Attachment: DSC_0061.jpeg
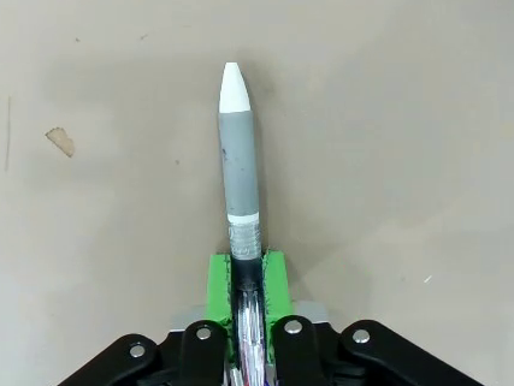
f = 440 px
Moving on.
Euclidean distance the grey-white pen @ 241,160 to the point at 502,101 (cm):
10.6
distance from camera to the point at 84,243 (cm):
15.6
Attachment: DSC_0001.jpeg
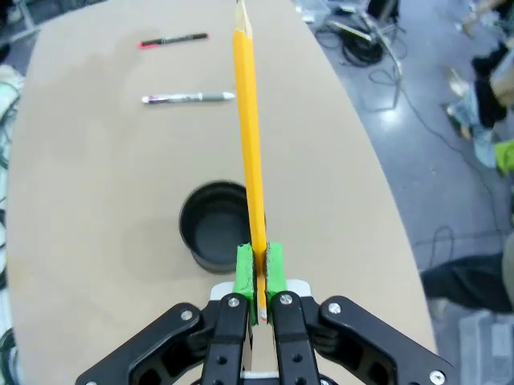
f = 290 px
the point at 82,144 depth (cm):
38.0
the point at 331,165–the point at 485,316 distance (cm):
156.5
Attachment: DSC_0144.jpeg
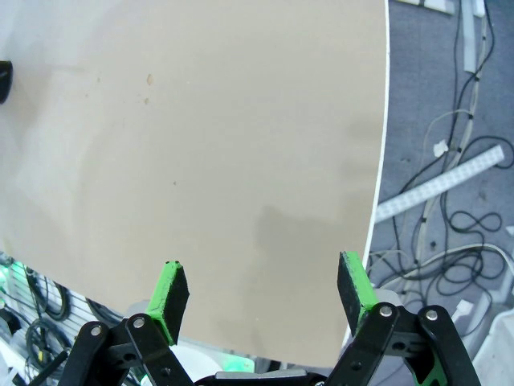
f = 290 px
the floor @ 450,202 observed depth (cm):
99.3
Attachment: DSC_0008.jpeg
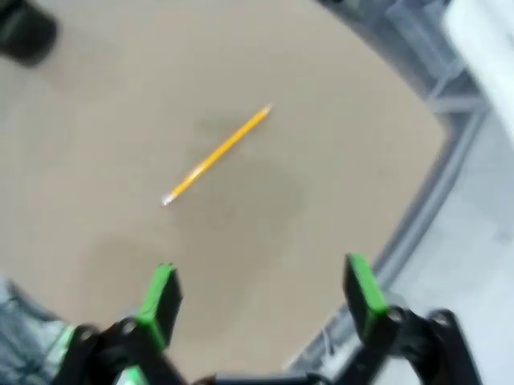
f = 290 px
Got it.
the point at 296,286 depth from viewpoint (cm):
39.7
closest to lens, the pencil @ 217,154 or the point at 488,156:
pencil @ 217,154
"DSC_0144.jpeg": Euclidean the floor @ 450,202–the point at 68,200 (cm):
122.0
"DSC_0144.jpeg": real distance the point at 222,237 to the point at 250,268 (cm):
4.1
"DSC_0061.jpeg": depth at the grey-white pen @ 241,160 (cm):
13.5
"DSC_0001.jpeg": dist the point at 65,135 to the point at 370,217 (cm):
48.1
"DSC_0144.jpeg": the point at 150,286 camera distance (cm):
31.6
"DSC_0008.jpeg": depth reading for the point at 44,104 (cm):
28.6
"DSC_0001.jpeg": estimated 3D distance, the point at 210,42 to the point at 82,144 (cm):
28.9
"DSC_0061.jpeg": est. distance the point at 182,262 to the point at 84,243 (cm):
3.8
